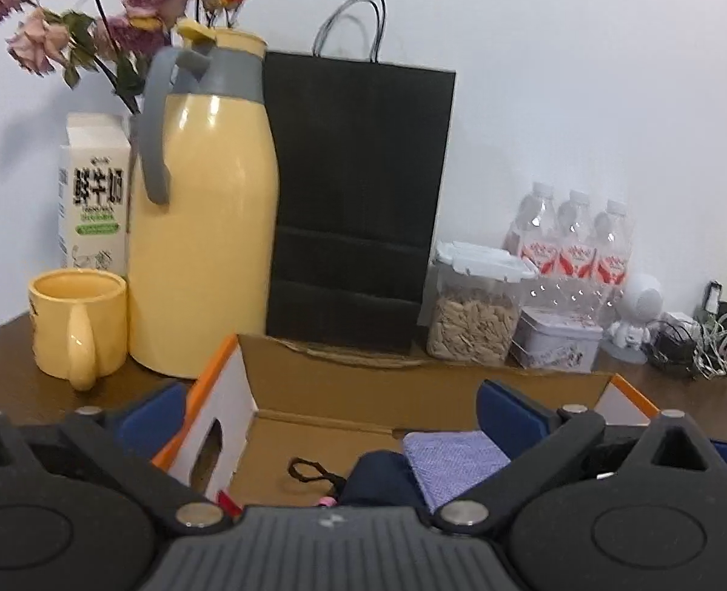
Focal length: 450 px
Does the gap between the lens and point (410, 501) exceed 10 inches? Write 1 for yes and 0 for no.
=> 0
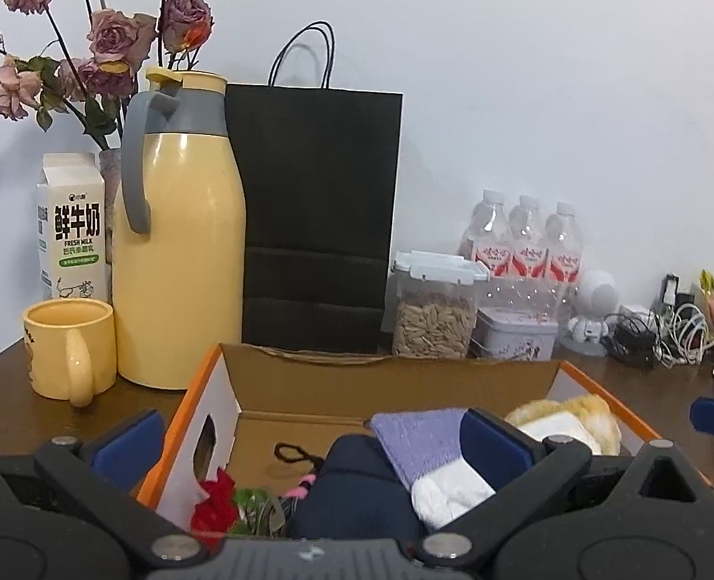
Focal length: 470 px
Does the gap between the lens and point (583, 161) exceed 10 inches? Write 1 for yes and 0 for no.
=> 1
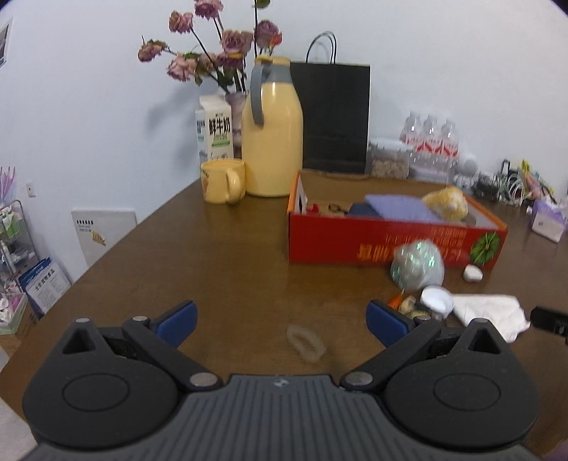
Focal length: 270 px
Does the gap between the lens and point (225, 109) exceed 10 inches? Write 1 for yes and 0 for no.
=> 1
